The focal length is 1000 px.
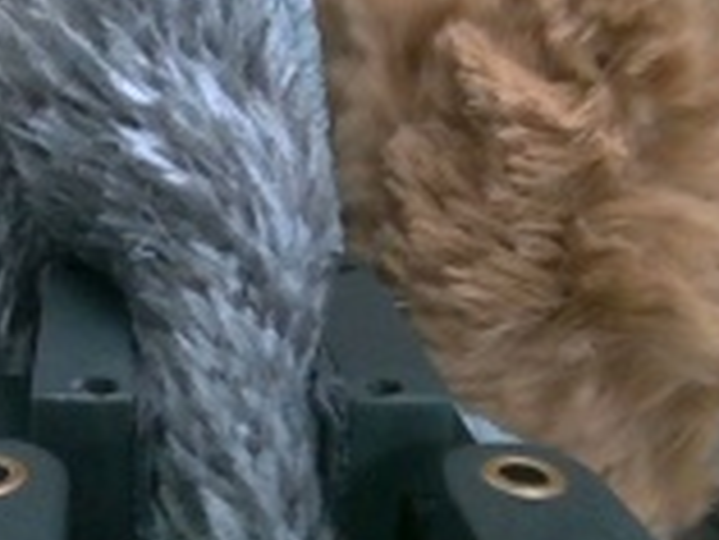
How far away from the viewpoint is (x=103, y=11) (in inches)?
3.63

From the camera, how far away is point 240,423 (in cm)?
8.3

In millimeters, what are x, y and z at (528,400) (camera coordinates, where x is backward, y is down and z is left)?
(-146, 18, -23)

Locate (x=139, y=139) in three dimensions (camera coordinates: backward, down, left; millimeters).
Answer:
(-90, -12, 20)

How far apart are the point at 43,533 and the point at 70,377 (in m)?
0.018

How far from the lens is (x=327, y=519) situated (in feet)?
0.280

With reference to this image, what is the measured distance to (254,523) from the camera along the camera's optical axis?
0.081 metres

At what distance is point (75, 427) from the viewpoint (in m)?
0.078

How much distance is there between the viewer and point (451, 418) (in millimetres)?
87

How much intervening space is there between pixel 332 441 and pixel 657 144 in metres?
0.078

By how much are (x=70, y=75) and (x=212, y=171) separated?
0.016m

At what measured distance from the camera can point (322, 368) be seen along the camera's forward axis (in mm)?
91

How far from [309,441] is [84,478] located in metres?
0.020

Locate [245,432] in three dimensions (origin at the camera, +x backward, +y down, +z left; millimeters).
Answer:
(-83, 14, 10)

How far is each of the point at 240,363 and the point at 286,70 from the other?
0.031 meters

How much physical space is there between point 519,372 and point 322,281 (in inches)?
2.27

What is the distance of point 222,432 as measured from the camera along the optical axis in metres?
0.083

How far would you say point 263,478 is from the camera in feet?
0.270
